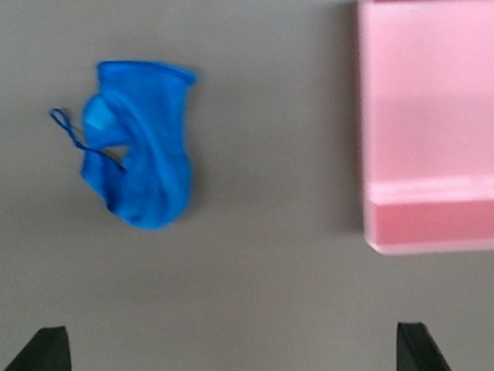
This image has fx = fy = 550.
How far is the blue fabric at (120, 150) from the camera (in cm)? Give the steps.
Actual span ~ 15.9 cm
Endpoints: (117, 214), (125, 61)
Span in the image = sqrt((125 - 117)**2 + (214 - 61)**2) = 153 px
Depth = focal length * actual span / span in the image = 550 * 15.9 / 153 = 57.2 cm
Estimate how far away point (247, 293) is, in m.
0.626
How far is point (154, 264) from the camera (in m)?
0.621
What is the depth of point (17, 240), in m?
0.617
